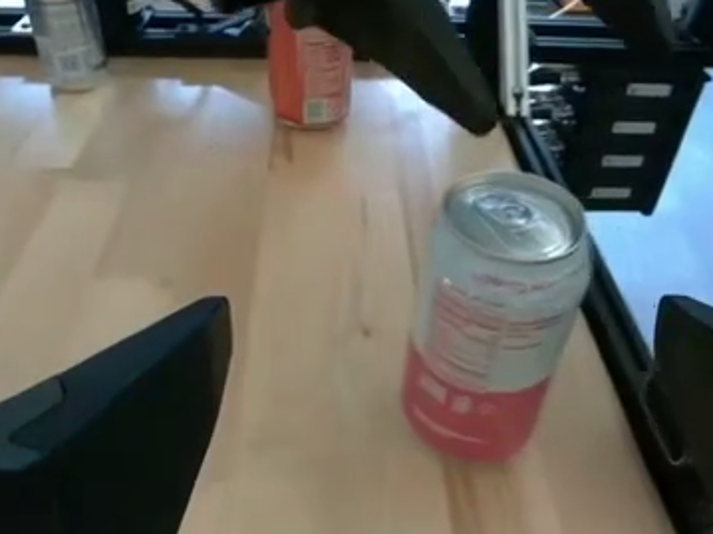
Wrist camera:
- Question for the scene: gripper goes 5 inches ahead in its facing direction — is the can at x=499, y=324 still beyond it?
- no
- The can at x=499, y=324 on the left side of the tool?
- no
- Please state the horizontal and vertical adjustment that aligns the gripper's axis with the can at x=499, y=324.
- 1.3 inches right / 2.4 inches down
